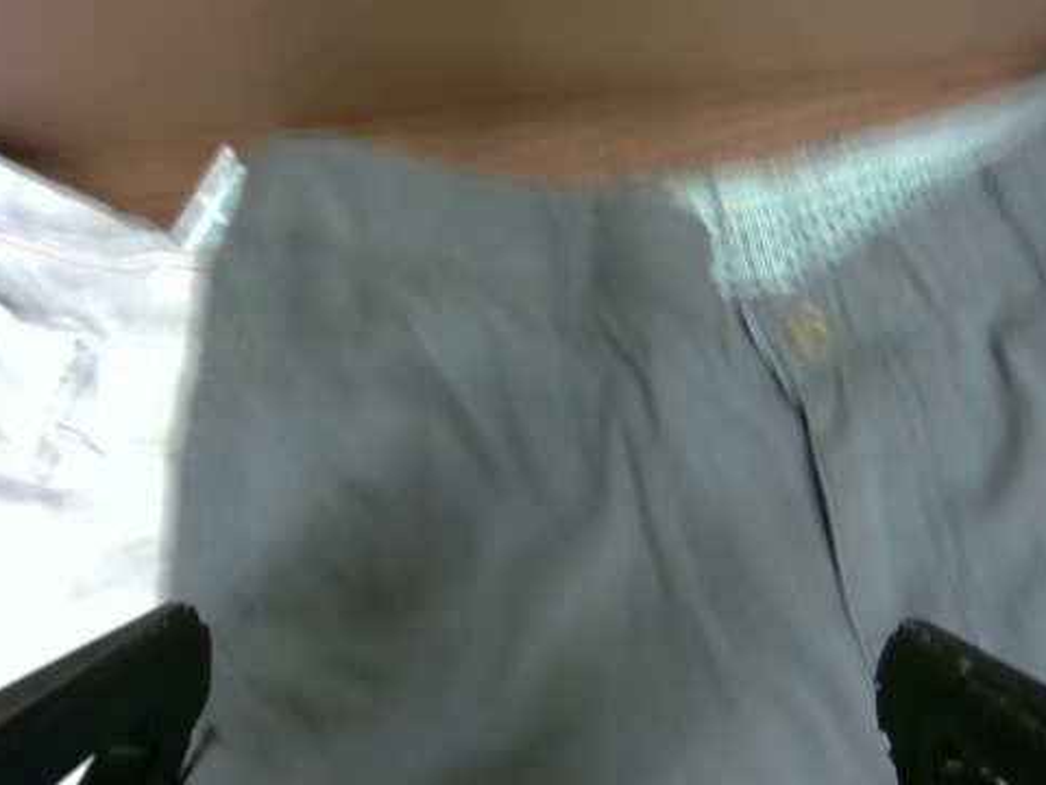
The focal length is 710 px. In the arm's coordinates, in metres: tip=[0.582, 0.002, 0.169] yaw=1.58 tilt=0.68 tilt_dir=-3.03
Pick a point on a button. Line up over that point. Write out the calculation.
Button: at (805, 319)
Going straight down, the gripper lands at: (581, 585)
Gap right in the image ≈ 0.087 m
Gap up in the image ≈ 0.101 m
Image right, in the arm's axes = (cos(yaw), sin(yaw)) = (cos(1.58), sin(1.58)) = (-0.009, 1.000)
Image up, in the arm's axes = (-sin(yaw), cos(yaw)) = (-1.000, -0.009)
Move = gap right * image right + gap up * image up = 0.087 * (-0.009, 1.000) + 0.101 * (-1.000, -0.009) = (-0.102, 0.086) m
New position = tip + move = (0.582, 0.002) + (-0.102, 0.086) = (0.480, 0.088) m
Distance to move = sqrt((-0.102)^2 + 0.086^2) = 0.133 m
Lined up to begin with (within 0.02 m)? 0.133 >= 0.02, so no
